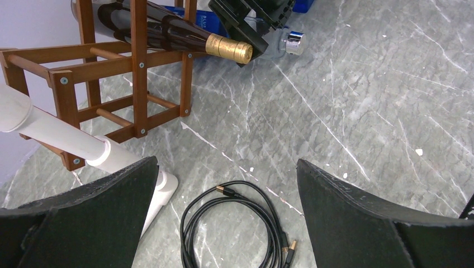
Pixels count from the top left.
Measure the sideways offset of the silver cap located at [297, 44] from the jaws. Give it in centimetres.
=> 10.1 cm right
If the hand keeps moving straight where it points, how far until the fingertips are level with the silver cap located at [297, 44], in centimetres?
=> 27.8 cm
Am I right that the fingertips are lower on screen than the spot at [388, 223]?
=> No
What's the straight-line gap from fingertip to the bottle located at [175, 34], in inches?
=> 11.2 in
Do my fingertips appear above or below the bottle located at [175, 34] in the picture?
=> Below
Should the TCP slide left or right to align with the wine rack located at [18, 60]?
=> Left
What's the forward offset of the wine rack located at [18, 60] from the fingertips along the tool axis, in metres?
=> 0.176 m
